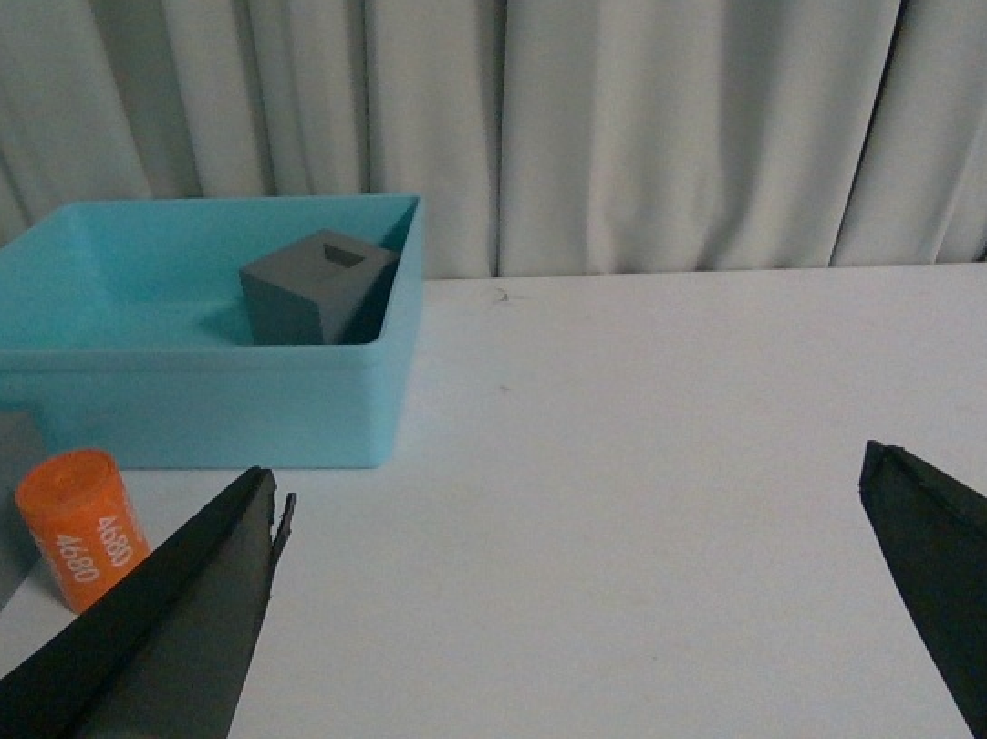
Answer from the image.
The sideways correction needed to align the end effector with the cube located at (322, 289) is 12 centimetres left.
To line the gripper up with the cylinder located at (79, 524) in its own frame, it must move 20 centimetres down.
Along the tool axis, the cube located at (322, 289) sits beyond the tool tip by 38 centimetres.
To be in line with the cylinder located at (79, 524), the fingertips should slide 21 centimetres left.
Moving straight along its axis, the tool tip reaches the level of the cylinder located at (79, 524) after 18 centimetres.
